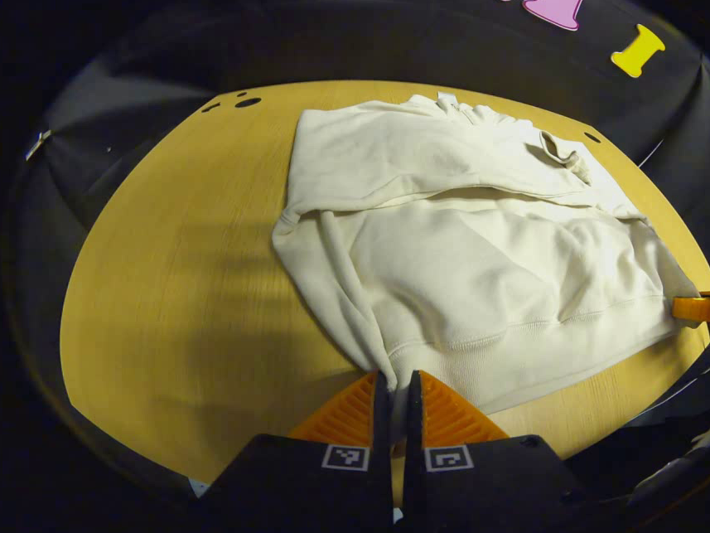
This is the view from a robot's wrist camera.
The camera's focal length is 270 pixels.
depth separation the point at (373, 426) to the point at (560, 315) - 6.2 centimetres
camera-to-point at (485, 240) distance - 17.8 centimetres
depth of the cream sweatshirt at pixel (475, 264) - 16.3 centimetres
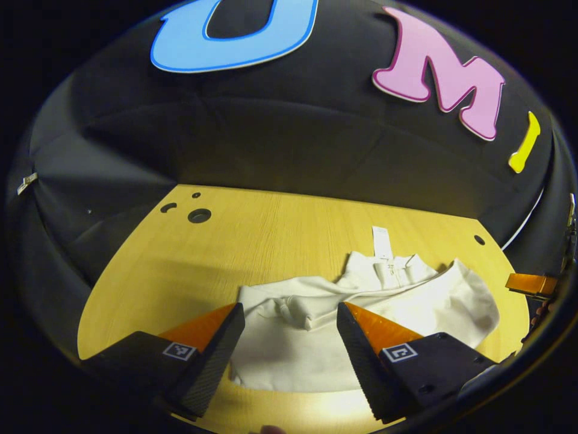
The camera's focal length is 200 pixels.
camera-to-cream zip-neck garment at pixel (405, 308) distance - 24.1 centimetres
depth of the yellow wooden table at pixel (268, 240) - 37.4 centimetres
